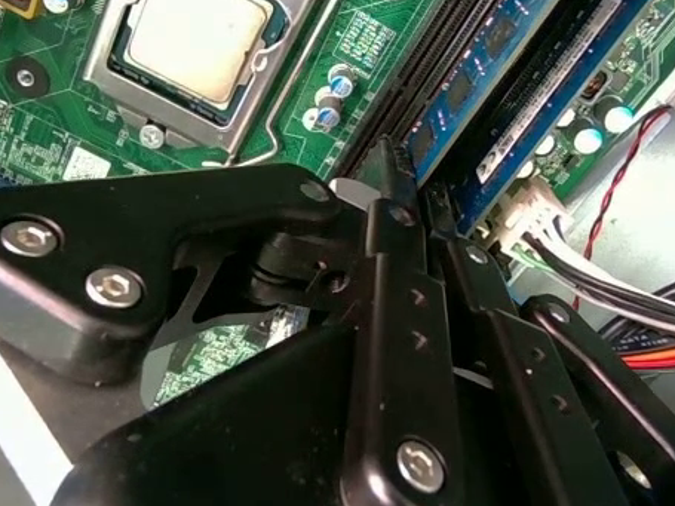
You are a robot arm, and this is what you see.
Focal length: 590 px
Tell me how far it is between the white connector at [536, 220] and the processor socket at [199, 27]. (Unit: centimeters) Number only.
10.2
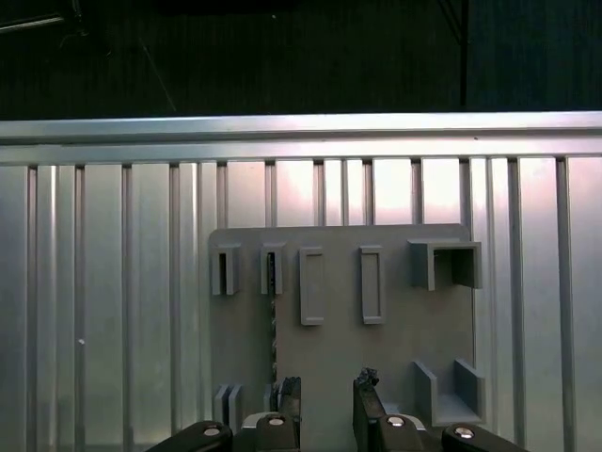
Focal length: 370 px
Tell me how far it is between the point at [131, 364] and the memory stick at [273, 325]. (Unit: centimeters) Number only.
12.3
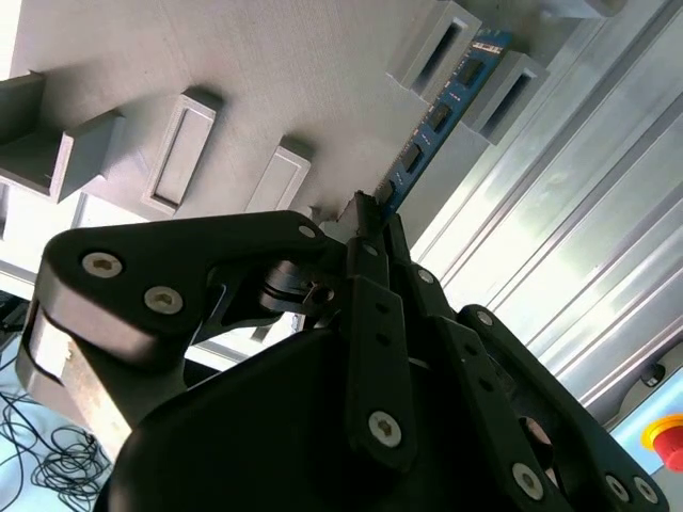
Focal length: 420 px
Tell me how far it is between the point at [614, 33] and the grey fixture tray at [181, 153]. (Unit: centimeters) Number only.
20.3
